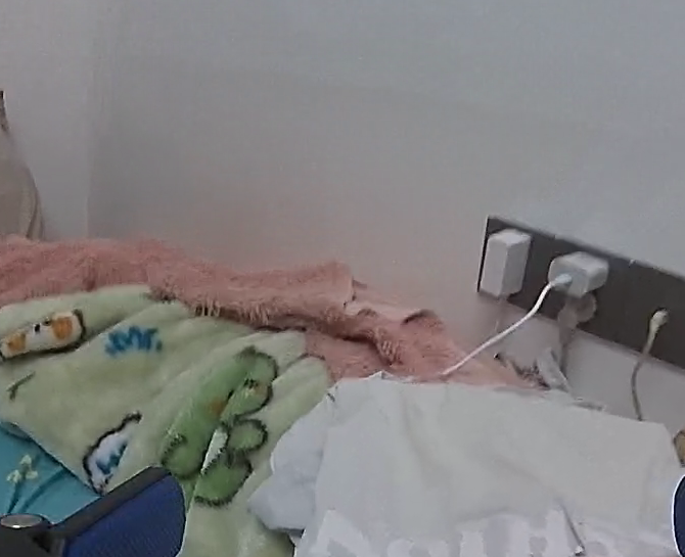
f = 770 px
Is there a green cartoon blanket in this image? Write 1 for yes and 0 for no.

1

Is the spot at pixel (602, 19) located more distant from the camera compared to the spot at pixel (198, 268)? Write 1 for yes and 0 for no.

0

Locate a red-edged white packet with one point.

I can't tell, because I don't see any red-edged white packet.

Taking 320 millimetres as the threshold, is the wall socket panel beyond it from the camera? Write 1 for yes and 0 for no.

1

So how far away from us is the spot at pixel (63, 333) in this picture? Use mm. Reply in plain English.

843 millimetres.

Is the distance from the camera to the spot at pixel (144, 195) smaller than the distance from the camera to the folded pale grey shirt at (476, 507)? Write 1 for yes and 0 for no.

0

